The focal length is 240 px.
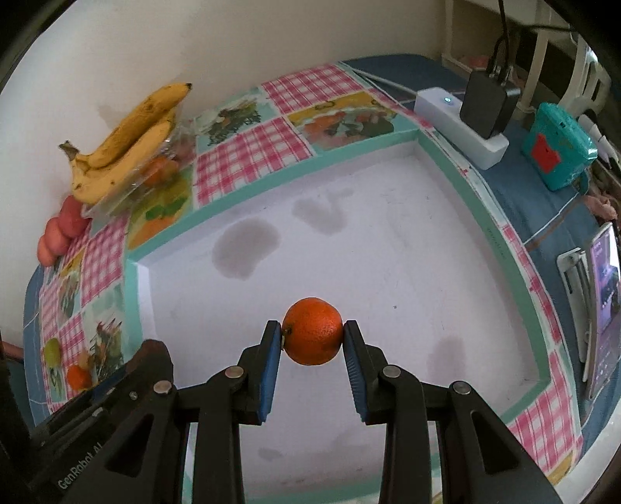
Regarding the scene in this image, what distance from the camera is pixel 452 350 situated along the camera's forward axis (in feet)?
0.445

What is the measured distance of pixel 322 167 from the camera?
6.99 inches

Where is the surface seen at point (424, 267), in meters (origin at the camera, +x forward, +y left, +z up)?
(0.157, -0.082, -0.001)

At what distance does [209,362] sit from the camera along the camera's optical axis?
0.535ft

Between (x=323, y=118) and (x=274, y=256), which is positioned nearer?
(x=274, y=256)

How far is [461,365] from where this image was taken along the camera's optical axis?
0.430ft

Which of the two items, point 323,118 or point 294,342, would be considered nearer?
point 294,342

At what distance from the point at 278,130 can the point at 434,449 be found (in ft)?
1.119

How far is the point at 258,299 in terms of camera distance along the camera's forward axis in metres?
0.172

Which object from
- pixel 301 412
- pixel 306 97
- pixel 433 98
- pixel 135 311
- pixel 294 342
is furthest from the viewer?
pixel 306 97

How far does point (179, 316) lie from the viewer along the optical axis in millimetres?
180

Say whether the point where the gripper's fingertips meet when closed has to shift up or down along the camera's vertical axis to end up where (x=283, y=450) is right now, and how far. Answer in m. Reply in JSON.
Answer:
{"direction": "down", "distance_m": 0.096}

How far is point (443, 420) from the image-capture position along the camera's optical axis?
0.059 metres

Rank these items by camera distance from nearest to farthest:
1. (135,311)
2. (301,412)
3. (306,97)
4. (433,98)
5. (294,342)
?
(294,342)
(301,412)
(135,311)
(433,98)
(306,97)

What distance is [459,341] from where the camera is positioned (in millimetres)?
136

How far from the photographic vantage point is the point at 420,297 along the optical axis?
0.497 feet

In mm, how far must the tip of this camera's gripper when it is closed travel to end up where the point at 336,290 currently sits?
43

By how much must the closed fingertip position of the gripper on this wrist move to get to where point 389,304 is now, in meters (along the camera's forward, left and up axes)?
(0.025, -0.053, 0.011)

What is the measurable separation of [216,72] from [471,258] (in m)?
0.414

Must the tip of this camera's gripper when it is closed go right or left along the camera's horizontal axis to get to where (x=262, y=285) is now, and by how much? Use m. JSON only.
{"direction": "left", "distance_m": 0.036}

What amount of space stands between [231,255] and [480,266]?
7.81 inches

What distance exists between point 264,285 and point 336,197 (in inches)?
3.53

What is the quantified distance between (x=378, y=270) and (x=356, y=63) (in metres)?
0.362

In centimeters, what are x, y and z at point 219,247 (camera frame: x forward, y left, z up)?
(19.2, 7.6, 1.6)

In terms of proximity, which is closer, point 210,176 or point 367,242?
point 367,242

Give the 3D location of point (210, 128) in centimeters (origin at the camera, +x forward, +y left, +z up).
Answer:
(28.1, 14.2, 20.0)

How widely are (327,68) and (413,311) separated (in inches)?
14.58
